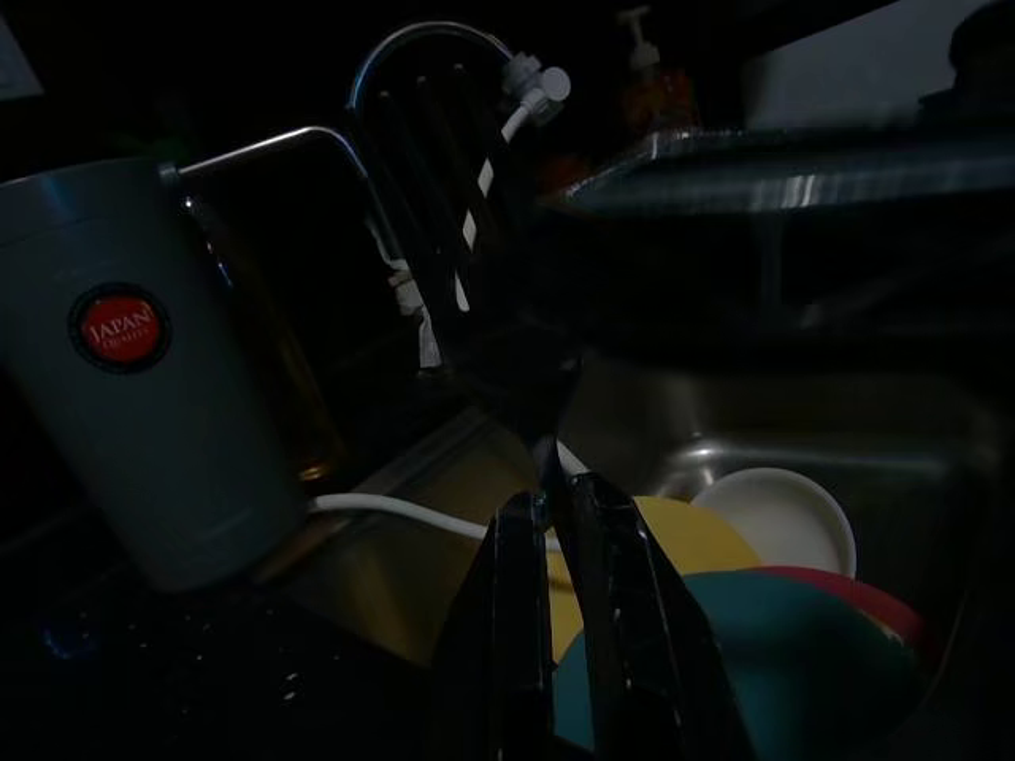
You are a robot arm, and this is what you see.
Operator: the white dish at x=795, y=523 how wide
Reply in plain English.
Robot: Best guess: 76 millimetres.
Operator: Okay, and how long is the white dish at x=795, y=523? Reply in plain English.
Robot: Roughly 118 millimetres at its longest.
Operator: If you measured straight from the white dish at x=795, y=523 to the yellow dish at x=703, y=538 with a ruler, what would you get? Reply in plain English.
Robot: Looks like 75 millimetres.
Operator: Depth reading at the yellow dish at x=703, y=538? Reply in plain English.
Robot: 523 millimetres from the camera.
